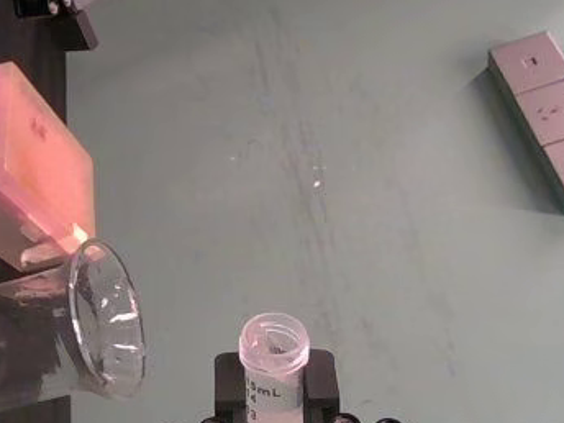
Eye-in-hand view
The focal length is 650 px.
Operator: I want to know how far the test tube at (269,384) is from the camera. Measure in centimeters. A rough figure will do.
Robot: 15 cm.
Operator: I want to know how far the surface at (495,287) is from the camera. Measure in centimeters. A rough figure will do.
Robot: 79 cm.
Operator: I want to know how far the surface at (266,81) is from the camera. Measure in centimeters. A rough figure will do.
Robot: 97 cm.
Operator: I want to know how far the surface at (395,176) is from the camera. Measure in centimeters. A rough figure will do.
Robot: 87 cm.
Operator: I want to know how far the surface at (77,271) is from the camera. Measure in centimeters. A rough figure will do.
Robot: 17 cm.
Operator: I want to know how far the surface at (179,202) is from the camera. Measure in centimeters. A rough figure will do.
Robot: 92 cm.
